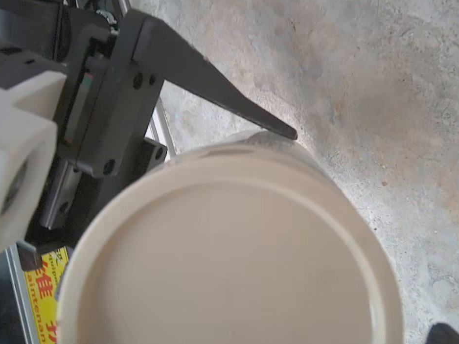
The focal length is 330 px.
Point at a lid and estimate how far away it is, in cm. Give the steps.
Position in the image: (203, 334)
Edge pixels: (61, 287), (397, 287)
Apparent size = 397 - 61 = 336 px
True size ≈ 7.3 cm
Distance from the camera = focal length * true size / apparent size = 330 * 7.3 / 336 = 7.2 cm
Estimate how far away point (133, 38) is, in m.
0.142
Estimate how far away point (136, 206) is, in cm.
6.9
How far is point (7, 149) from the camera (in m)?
0.077
